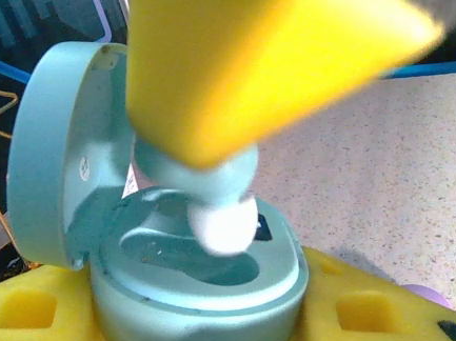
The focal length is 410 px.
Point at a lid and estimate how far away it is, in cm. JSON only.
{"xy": [62, 207], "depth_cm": 5.6}
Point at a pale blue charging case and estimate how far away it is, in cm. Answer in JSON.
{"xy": [184, 313], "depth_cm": 5.7}
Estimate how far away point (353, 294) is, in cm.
6.7
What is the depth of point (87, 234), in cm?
7.2
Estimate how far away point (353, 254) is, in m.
0.35
